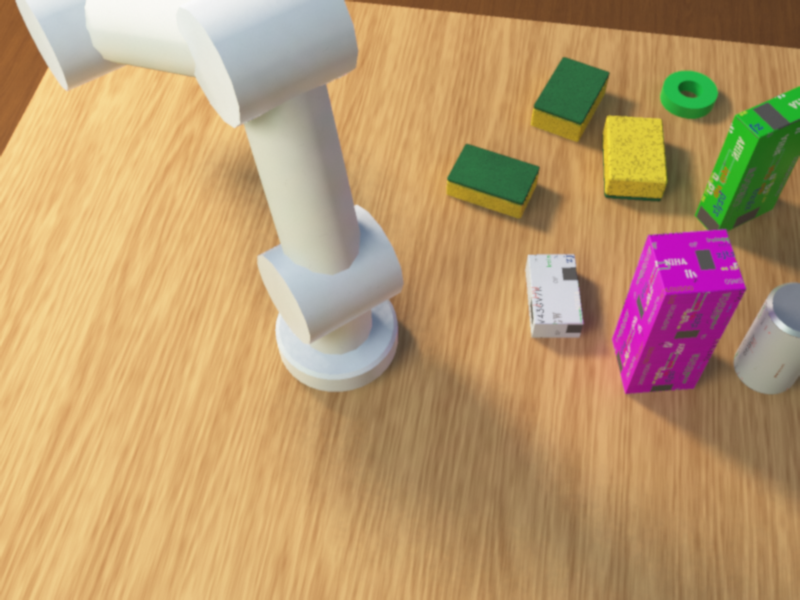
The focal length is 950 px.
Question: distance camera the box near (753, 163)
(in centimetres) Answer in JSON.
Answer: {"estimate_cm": 102.1}

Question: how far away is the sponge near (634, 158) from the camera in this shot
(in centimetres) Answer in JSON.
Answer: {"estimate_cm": 114.5}

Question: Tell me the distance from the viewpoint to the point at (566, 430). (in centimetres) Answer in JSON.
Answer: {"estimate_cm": 98.8}

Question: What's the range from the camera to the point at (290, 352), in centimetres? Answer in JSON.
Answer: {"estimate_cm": 100.2}

